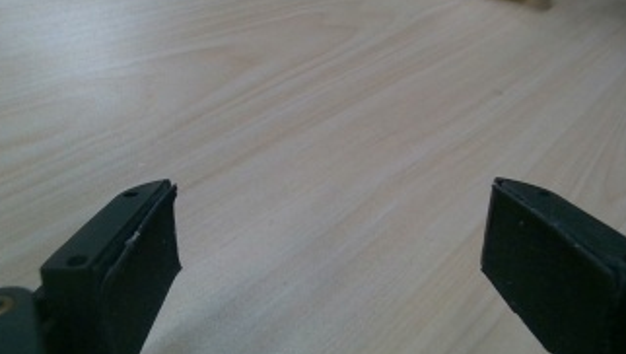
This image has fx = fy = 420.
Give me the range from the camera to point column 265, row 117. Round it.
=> The depth is 20cm.
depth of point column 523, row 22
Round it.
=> Its depth is about 33cm.
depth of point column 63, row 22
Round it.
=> It's roughly 20cm from the lens.
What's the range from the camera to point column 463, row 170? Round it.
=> Estimated at 21cm.
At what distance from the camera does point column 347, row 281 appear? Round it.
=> I'd estimate 15cm.
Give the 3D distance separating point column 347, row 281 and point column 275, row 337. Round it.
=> My estimate is 3cm.
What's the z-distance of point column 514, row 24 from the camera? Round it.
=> Approximately 33cm.
